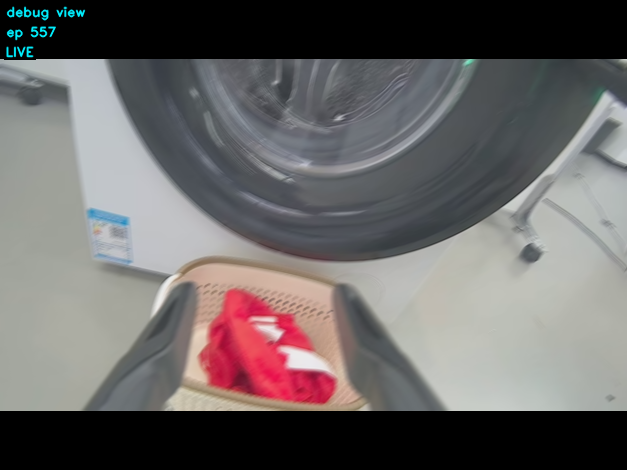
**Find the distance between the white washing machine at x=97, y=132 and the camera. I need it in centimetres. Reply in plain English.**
Along the camera's viewing axis, the white washing machine at x=97, y=132 is 44.3 centimetres out.

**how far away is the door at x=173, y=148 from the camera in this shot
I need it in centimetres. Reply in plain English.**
The distance from the camera to the door at x=173, y=148 is 42.9 centimetres.

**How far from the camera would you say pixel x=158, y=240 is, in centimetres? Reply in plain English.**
The camera sees pixel x=158, y=240 at a depth of 55.0 centimetres.

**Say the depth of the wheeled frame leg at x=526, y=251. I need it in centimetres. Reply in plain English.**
The wheeled frame leg at x=526, y=251 has a depth from the camera of 118.0 centimetres.

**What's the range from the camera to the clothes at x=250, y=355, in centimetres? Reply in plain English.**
Measured from the camera, the clothes at x=250, y=355 is 41.0 centimetres away.

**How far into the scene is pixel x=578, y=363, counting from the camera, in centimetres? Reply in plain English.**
Along the camera's viewing axis, pixel x=578, y=363 is 84.4 centimetres out.

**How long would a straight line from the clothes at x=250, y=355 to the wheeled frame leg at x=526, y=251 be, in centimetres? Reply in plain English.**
The real-world distance between the clothes at x=250, y=355 and the wheeled frame leg at x=526, y=251 is approximately 109.5 centimetres.

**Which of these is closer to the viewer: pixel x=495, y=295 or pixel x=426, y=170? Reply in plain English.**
Of pixel x=495, y=295 and pixel x=426, y=170, the camera is closer to pixel x=426, y=170.

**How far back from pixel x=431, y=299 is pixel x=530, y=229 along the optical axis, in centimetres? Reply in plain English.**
Depth-wise, pixel x=530, y=229 exceeds pixel x=431, y=299 by 36.5 centimetres.

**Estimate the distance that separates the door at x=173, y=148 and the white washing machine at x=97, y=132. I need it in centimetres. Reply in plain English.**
Measured in 3D, the distance from the door at x=173, y=148 to the white washing machine at x=97, y=132 is 12.2 centimetres.

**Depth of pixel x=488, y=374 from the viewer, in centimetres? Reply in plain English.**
Pixel x=488, y=374 lies at roughly 71.8 centimetres from the camera.

